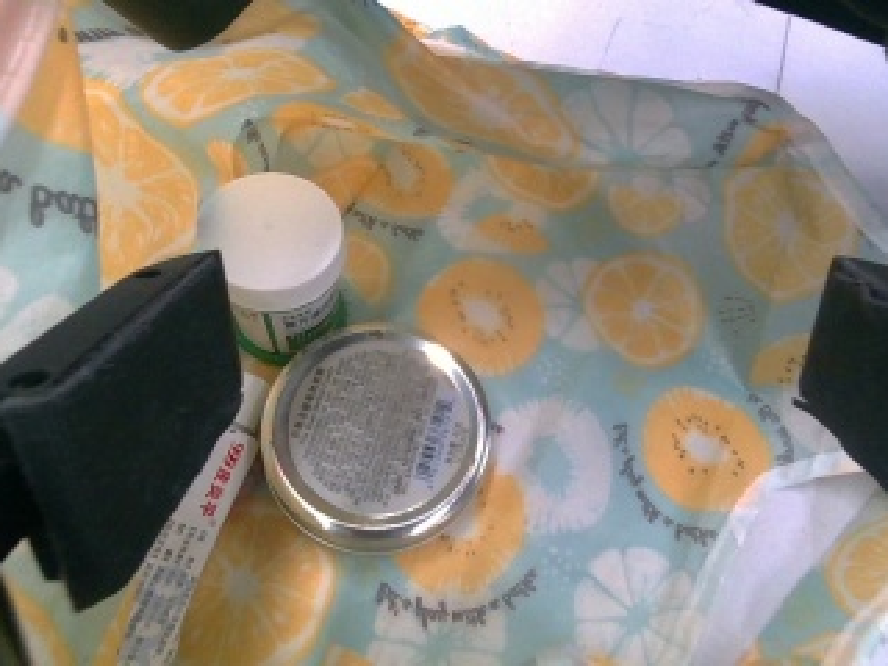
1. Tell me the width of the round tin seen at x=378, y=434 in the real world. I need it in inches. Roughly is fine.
Looks like 3 in.
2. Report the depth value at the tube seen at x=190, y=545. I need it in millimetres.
It's roughly 169 mm from the lens.
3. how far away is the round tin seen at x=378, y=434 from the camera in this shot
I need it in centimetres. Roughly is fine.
About 18 cm.
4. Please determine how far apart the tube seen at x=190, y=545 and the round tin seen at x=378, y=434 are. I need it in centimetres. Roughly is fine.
Around 6 cm.
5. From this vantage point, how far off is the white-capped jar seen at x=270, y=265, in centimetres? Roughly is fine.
17 cm.
